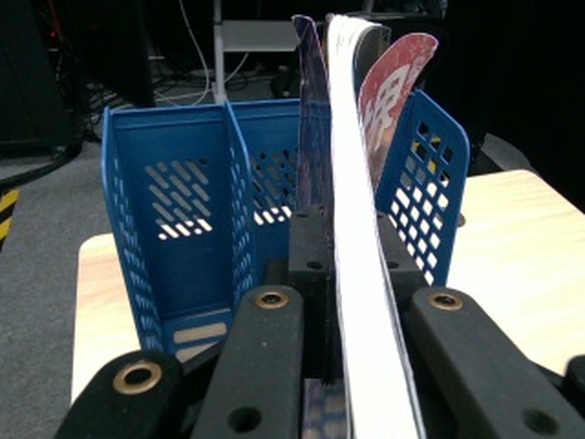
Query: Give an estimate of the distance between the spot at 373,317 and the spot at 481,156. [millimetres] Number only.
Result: 1991
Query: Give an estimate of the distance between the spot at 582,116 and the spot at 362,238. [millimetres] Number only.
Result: 1701
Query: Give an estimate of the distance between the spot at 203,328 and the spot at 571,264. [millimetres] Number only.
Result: 541
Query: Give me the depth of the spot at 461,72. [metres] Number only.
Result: 1.667
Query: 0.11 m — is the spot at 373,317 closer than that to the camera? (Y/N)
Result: Y
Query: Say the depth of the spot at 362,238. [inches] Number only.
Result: 3.1
